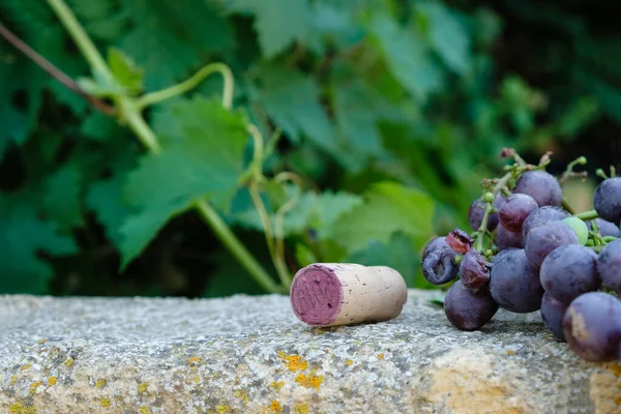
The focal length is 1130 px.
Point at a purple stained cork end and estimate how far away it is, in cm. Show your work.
Position in the image: (316, 295)
Opposite edges: (314, 265), (319, 325)
Span in the image = sqrt((319 - 314)**2 + (325 - 265)**2) = 60 px
Real span ~ 2.3 cm
Distance from the camera = focal length * real span / span in the image = 1130 * 2.3 / 60 = 43.3 cm
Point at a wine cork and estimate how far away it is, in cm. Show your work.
Position in the image: (347, 294)
Opposite edges: (290, 295), (407, 293)
Span in the image = sqrt((407 - 290)**2 + (295 - 293)**2) = 117 px
Real span ~ 4.4 cm
Distance from the camera = focal length * real span / span in the image = 1130 * 4.4 / 117 = 42.5 cm
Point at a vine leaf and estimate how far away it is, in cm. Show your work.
Position in the image: (184, 170)
Opposite edges: (120, 248), (234, 112)
Span in the image = sqrt((234 - 120)**2 + (248 - 112)**2) = 177 px
Real span ~ 9.8 cm
Distance from the camera = focal length * real span / span in the image = 1130 * 9.8 / 177 = 62.6 cm
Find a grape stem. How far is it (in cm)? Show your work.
Position in the image: (490, 206)
Opposite edges: (474, 247), (515, 154)
Span in the image = sqrt((515 - 474)**2 + (247 - 154)**2) = 102 px
Real span ~ 3.9 cm
Distance from the camera = focal length * real span / span in the image = 1130 * 3.9 / 102 = 43.2 cm
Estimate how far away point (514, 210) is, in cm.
41.9
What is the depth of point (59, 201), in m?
0.710
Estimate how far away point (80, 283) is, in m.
0.780
